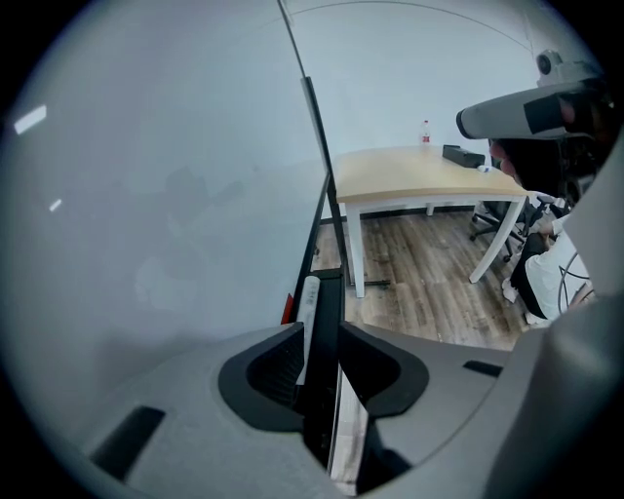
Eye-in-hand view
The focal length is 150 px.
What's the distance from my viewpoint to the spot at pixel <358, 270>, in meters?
around 0.811 m
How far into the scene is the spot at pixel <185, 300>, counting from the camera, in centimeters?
around 5.1 cm
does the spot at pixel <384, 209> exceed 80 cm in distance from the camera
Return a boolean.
true
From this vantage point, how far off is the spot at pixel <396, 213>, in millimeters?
around 1567 mm
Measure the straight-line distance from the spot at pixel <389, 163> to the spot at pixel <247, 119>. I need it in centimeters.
around 90.2 cm
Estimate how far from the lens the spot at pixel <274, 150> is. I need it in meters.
around 0.141 m
